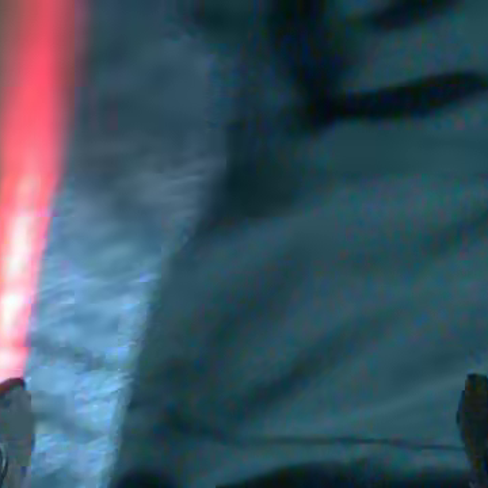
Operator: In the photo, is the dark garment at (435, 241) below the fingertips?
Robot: No.
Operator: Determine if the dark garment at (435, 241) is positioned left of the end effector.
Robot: No.
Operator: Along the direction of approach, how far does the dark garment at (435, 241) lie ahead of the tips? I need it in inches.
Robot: 3.4
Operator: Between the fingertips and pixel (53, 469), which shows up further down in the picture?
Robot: Pixel (53, 469).
